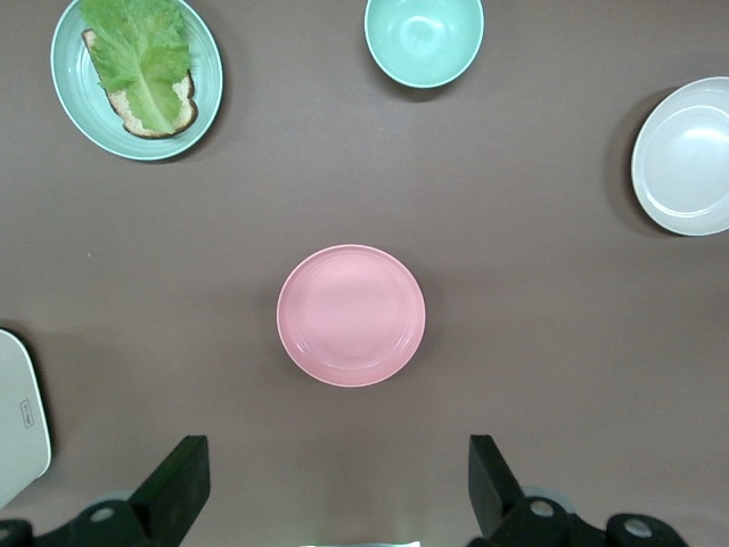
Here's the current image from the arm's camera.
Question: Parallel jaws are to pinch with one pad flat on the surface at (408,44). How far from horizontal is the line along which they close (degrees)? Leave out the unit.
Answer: 86

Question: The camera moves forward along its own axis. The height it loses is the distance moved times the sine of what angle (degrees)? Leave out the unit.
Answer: 79

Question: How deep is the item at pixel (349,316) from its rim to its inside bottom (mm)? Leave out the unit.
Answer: 20

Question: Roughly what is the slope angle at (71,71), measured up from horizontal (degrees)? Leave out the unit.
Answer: 14

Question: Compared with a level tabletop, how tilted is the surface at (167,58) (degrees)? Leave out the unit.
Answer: 26

